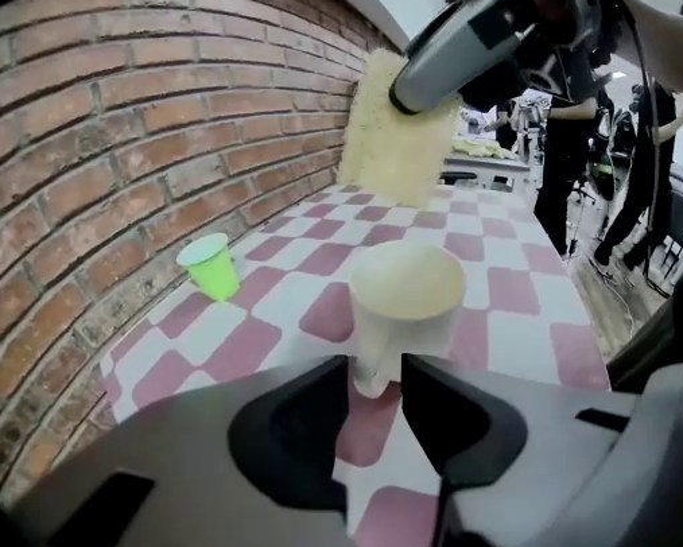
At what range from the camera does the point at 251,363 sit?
0.674ft

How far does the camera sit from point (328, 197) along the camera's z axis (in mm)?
590

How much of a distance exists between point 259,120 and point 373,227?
363mm

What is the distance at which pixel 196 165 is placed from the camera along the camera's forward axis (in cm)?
31.7

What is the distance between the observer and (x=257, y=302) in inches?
10.95

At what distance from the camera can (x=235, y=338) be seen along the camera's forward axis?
0.234 m

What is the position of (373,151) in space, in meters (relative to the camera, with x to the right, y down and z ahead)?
(0.018, -0.075, 0.111)

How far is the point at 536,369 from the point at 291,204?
1.972 feet

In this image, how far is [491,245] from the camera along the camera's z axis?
287 mm

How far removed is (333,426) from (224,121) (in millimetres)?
503

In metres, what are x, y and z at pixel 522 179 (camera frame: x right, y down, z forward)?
(0.980, -0.515, 0.789)

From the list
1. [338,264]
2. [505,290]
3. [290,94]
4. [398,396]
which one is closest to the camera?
[398,396]

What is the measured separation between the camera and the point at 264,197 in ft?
1.545

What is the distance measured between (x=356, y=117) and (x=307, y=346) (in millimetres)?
207

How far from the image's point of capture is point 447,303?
112 millimetres

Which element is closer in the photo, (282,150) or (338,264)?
(338,264)

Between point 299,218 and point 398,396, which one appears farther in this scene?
point 299,218

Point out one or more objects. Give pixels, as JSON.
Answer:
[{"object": "cream cup", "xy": [406, 298]}]
